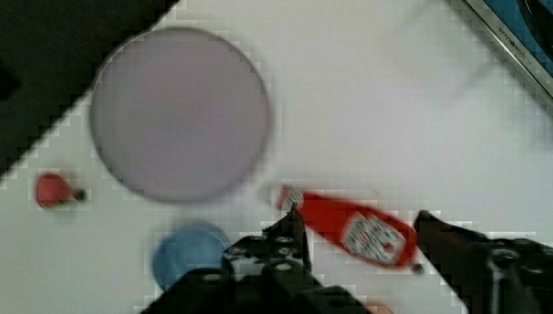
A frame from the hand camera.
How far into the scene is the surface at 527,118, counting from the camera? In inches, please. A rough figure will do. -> It's roughly 23 inches from the lens.
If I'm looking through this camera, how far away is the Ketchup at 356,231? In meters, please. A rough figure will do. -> Somewhere near 0.55 meters.
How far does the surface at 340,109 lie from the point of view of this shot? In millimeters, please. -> Maybe 595 millimeters.
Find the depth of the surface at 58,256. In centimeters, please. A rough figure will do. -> 58 centimeters from the camera.
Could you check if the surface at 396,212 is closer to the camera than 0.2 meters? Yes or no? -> No
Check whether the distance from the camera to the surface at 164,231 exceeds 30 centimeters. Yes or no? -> Yes
